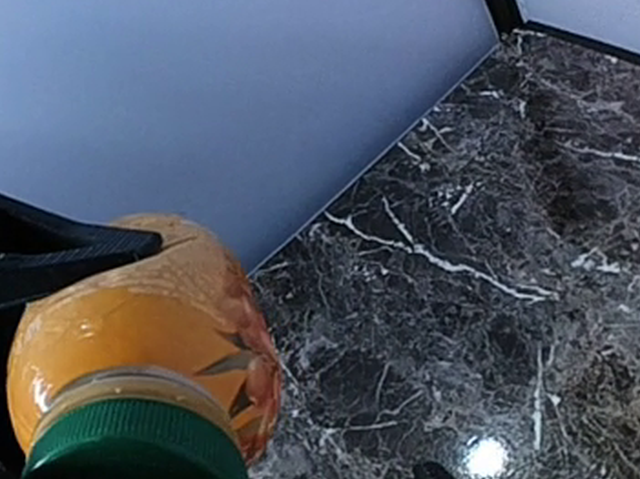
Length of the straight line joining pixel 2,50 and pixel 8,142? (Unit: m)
Approximately 0.091 metres.

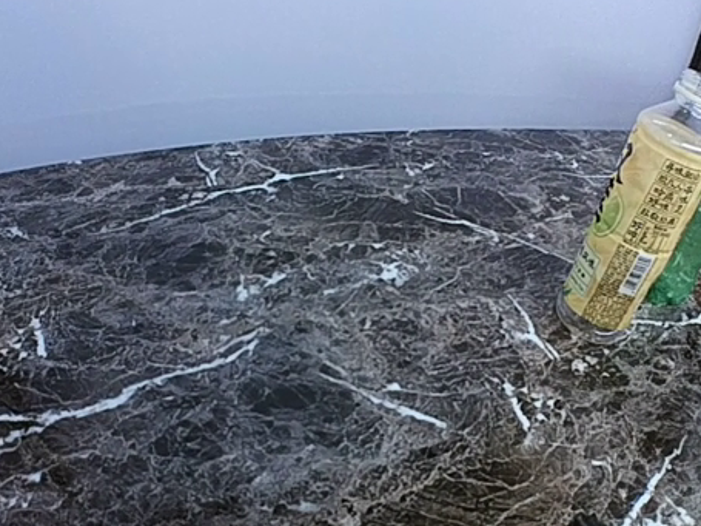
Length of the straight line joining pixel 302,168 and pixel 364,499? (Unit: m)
Approximately 0.345 metres.

